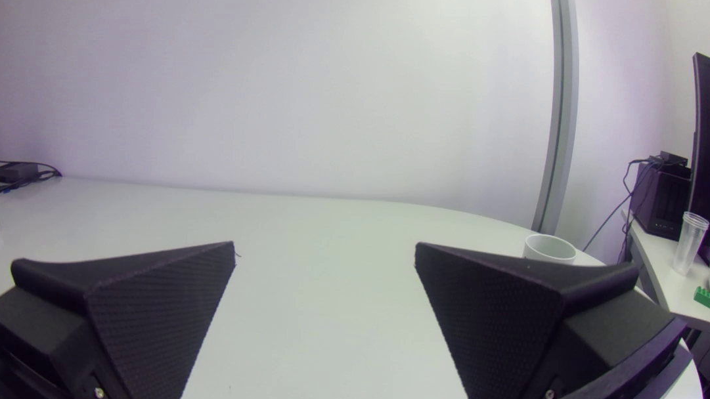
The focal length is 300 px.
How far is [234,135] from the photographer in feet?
2.448

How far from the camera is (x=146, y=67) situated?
65.3 cm

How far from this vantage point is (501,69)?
749 mm

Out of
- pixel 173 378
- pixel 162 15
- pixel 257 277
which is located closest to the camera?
pixel 173 378

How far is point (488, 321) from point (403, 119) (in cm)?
74.8

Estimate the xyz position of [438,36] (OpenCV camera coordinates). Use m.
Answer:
(0.237, -0.436, 0.709)

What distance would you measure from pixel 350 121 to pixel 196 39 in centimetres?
49.0

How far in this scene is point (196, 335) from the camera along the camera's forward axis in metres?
0.077

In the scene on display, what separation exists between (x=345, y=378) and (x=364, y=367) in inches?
1.00

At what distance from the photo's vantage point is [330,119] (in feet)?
2.484

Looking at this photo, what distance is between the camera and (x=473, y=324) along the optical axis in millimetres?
79

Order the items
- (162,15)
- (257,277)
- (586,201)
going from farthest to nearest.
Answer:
1. (586,201)
2. (162,15)
3. (257,277)

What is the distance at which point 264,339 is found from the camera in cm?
29.7

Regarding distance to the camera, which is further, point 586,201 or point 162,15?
point 586,201

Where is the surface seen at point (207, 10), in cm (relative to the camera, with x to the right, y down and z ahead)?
(-39.5, -51.1, 62.7)

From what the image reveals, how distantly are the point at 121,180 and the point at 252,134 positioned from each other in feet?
1.609

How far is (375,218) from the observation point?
681 mm

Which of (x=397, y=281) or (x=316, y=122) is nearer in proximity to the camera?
(x=397, y=281)

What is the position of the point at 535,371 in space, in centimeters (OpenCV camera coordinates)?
(4.2, 4.0, 5.1)

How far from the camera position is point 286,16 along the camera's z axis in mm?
660

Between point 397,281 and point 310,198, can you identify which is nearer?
point 397,281

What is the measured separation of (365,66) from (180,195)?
0.594 m

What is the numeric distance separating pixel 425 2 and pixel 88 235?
3.218 feet
